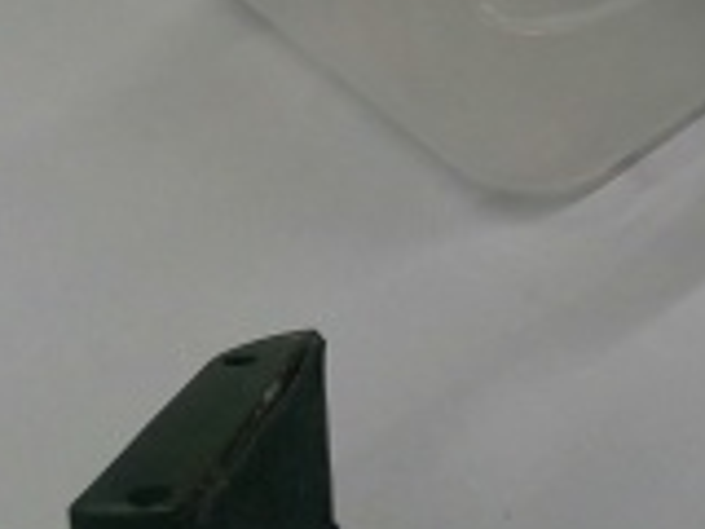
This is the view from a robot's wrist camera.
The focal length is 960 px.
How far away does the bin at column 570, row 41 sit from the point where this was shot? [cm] Its depth is about 15.9 centimetres.
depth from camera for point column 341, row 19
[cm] Its depth is about 20.6 centimetres.
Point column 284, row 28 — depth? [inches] Point column 284, row 28 sits about 9.5 inches away.
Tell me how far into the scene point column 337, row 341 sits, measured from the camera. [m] Its depth is about 0.187 metres.
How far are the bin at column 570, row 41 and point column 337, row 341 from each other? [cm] roughly 7.1 centimetres
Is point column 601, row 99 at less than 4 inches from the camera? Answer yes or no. no
